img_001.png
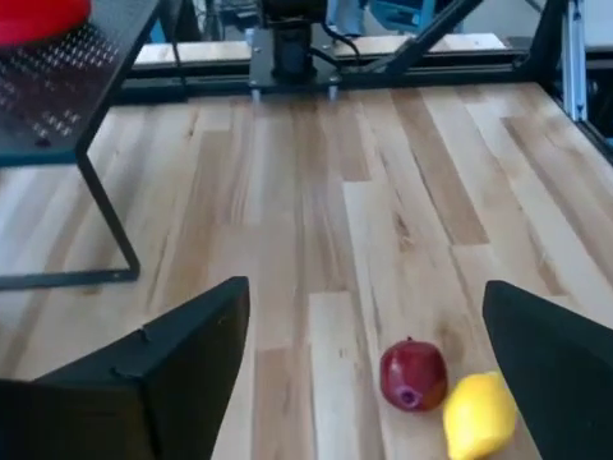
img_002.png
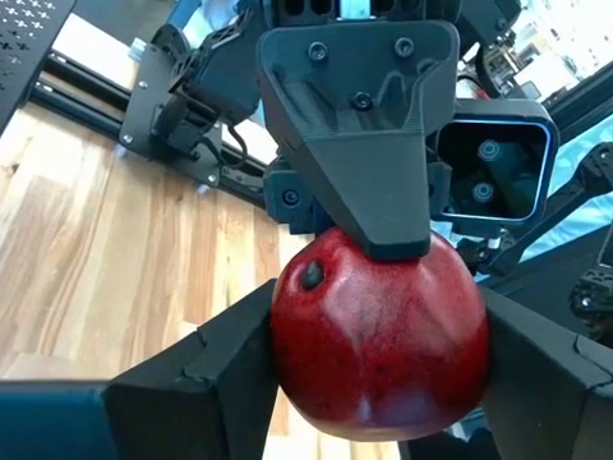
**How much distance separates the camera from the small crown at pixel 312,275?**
The camera is 8.3 centimeters from the small crown at pixel 312,275.

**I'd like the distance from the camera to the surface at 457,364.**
Around 7.6 centimeters.

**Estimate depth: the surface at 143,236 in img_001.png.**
Roughly 41.3 centimeters from the viewpoint.

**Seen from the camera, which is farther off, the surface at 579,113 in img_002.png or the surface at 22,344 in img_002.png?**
The surface at 579,113 in img_002.png is the more distant one.

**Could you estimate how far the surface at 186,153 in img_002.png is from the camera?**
Maybe 53.2 centimeters.

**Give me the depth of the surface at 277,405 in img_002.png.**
Roughly 45.3 centimeters.

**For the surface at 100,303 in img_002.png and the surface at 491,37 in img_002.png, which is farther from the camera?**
It would be the surface at 100,303 in img_002.png.

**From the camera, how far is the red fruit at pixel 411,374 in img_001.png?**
It's 26.0 centimeters away.

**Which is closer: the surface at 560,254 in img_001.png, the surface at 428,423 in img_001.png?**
The surface at 428,423 in img_001.png is nearer the lens.

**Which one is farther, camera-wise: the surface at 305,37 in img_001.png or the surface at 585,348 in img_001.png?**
That's the surface at 305,37 in img_001.png.

